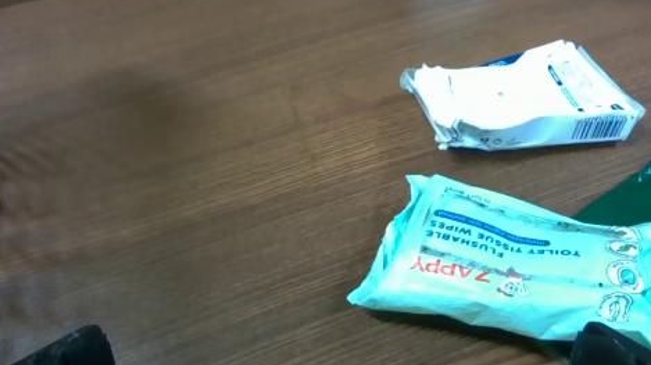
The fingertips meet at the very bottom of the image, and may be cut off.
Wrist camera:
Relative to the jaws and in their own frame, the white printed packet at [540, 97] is 11.6 cm to the right, 0.4 cm up and 19.4 cm forward.
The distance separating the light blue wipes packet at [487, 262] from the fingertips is 10.3 cm.
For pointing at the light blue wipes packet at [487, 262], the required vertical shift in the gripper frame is down.
